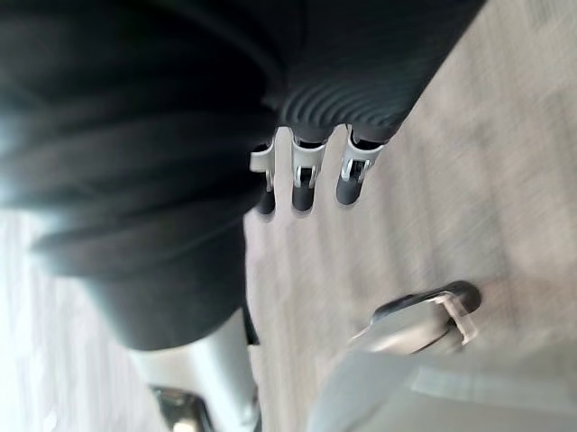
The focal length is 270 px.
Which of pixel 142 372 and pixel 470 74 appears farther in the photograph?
pixel 470 74

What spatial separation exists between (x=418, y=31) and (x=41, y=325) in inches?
60.89

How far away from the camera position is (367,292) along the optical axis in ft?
1.947

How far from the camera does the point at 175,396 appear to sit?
67mm

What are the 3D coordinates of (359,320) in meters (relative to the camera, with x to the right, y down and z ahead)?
(0.173, 0.206, 0.601)

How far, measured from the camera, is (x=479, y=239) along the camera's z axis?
50.3 cm

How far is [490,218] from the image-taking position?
49.6 centimetres

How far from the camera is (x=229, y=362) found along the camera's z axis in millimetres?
69

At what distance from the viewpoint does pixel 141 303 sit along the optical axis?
0.193ft

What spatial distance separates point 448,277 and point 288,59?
1.899ft

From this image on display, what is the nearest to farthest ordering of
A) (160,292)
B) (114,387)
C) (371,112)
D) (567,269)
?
(160,292) < (371,112) < (567,269) < (114,387)

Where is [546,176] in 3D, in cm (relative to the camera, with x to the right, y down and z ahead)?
(45.7, -8.8, 46.2)

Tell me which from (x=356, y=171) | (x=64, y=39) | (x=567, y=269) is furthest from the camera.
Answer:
(x=567, y=269)

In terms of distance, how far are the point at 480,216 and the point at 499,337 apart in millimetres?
221

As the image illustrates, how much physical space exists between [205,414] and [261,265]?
25.30 inches

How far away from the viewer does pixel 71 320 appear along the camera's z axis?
1038 mm

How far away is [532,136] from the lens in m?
0.470

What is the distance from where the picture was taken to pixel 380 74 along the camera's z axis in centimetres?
7.5

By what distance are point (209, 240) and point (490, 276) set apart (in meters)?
0.596

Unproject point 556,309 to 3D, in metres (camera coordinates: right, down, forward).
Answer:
(0.468, 0.138, 0.454)

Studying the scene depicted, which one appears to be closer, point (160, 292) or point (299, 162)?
point (160, 292)

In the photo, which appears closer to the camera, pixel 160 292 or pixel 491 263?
pixel 160 292

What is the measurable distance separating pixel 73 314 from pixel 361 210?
1119 mm
